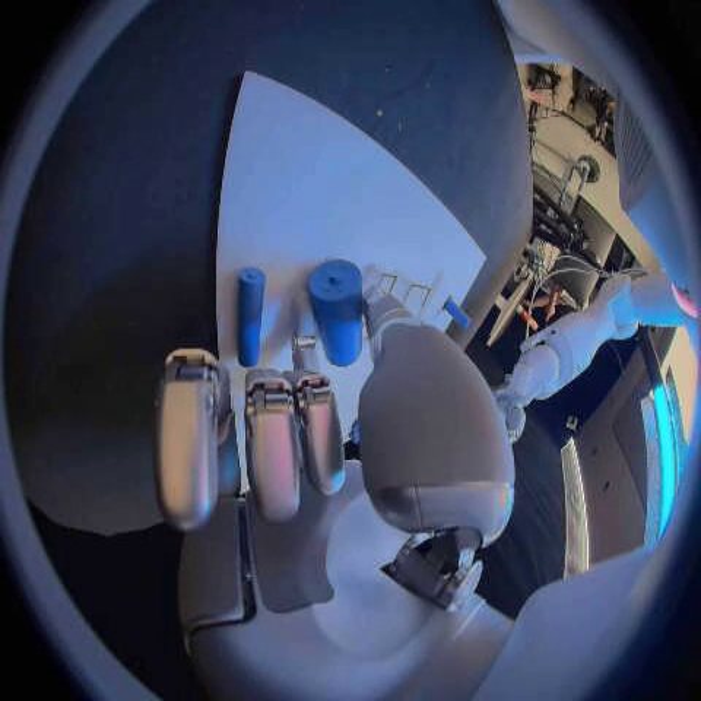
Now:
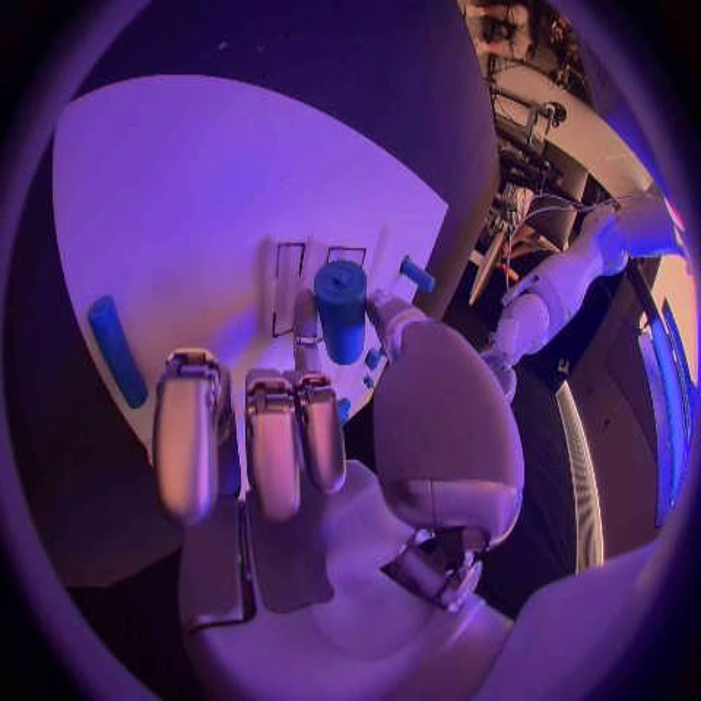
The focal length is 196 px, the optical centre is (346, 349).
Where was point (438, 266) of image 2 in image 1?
[470, 306]
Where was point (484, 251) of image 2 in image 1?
[507, 296]
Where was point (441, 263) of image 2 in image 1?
[474, 304]
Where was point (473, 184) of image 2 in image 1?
[508, 238]
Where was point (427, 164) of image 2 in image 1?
[476, 224]
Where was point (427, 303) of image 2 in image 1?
[456, 334]
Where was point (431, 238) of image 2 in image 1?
[469, 282]
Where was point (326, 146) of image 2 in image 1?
[419, 208]
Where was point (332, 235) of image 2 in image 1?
[408, 273]
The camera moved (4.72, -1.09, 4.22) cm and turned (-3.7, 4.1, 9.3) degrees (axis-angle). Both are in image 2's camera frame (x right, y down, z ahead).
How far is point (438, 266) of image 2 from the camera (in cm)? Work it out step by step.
Same point in image 1: (470, 306)
Lens distortion: too large to triangulate
Estimated depth ≈ 35.6 cm
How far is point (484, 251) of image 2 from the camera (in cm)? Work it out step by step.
Same point in image 1: (507, 296)
Lens distortion: too large to triangulate
Estimated depth ≈ 128.2 cm
